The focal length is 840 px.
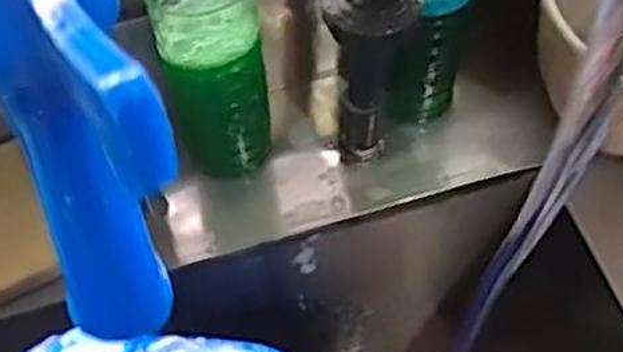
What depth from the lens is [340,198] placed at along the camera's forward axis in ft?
1.80

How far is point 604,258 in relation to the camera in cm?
52.2

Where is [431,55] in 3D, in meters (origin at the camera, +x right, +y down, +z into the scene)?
(0.074, -0.076, 0.536)

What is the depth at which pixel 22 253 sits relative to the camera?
52.3 cm

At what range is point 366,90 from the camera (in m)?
0.52

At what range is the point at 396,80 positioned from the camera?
549mm

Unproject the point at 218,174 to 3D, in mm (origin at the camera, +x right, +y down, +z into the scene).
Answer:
(-64, -1, 570)

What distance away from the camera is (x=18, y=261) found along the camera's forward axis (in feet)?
1.71

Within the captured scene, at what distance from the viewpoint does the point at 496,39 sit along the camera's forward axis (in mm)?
589

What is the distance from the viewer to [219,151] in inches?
21.53

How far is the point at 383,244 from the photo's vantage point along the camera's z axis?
0.64 metres
